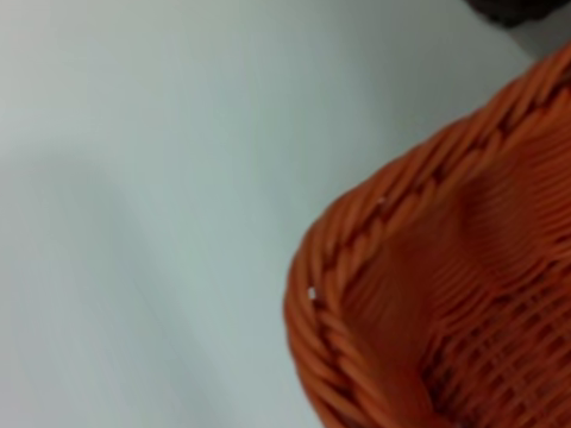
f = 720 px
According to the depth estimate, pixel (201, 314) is 11.2 inches from the camera.
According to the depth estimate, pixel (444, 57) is 11.4 inches from the camera.
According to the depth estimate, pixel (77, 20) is 12.6 inches from the camera.
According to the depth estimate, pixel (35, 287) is 11.7 inches from the camera.
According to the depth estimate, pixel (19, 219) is 12.0 inches from the camera.
